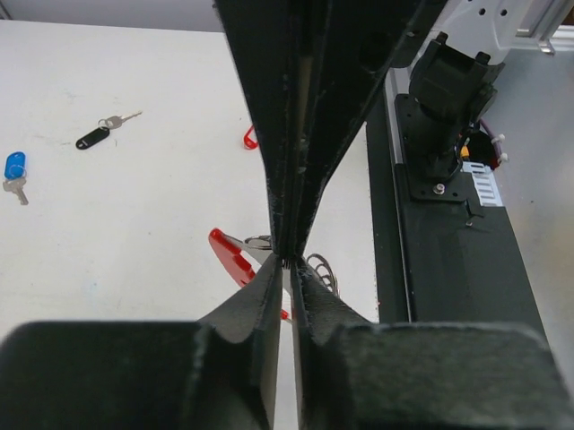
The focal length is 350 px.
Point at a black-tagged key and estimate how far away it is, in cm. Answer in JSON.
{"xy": [100, 133], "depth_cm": 48.3}
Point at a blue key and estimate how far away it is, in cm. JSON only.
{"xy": [14, 169], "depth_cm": 44.5}
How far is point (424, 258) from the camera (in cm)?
39.3
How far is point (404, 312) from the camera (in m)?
0.364
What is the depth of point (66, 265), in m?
0.380
